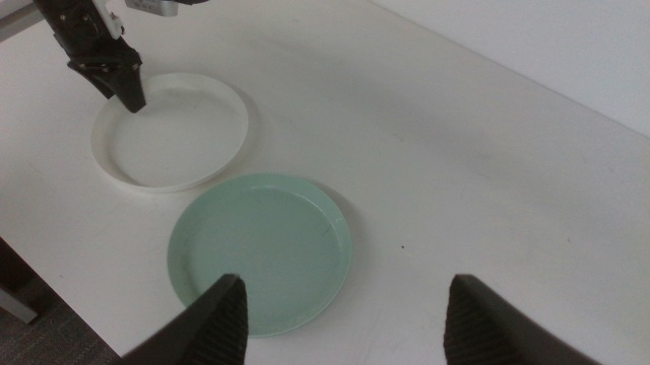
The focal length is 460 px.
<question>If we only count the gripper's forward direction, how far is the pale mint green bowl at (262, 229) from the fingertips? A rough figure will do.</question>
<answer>347 mm</answer>
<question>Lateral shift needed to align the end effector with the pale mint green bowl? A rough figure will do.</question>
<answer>Left: 73 mm</answer>
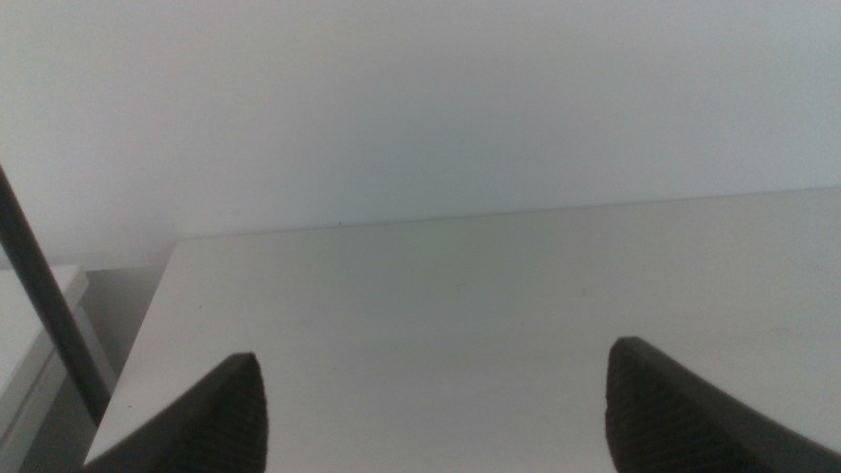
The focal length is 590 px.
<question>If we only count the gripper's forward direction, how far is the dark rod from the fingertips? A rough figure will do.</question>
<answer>254 mm</answer>
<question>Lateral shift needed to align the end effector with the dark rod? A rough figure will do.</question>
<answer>Left: 257 mm</answer>
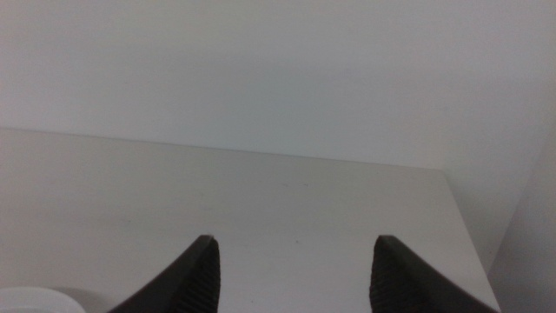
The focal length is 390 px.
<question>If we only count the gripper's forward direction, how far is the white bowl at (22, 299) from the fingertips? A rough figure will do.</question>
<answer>231 mm</answer>
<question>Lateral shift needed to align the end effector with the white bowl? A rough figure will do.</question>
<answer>Left: 274 mm</answer>
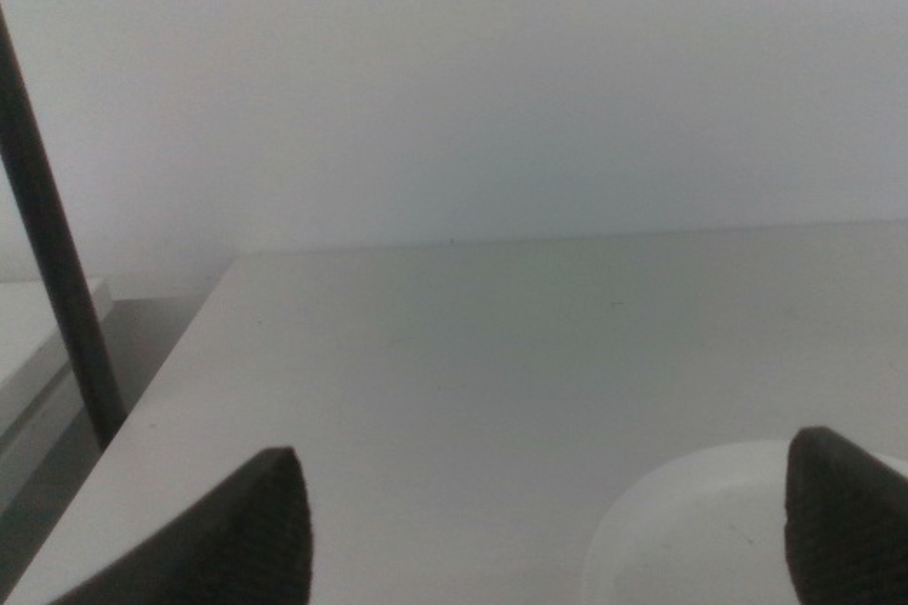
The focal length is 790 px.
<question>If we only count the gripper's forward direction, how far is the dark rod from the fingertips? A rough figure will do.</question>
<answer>271 mm</answer>
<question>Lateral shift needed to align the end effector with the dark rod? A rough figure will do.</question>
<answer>Left: 241 mm</answer>
